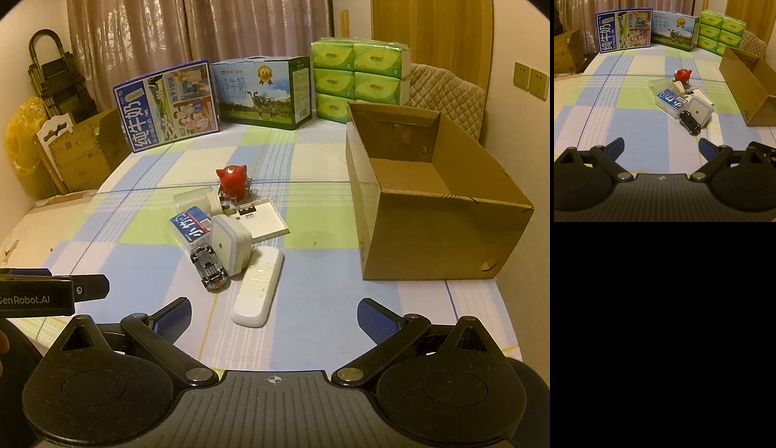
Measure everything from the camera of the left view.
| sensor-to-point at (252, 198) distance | 454 millimeters |
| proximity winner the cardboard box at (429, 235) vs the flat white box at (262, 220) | the cardboard box |
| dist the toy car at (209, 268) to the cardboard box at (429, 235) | 262 millimeters |
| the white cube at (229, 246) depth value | 302 millimeters |
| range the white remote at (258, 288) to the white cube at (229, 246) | 60 millimeters |
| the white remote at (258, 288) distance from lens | 294 millimeters |
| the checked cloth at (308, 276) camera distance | 320 millimeters |
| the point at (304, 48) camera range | 1251 millimeters |
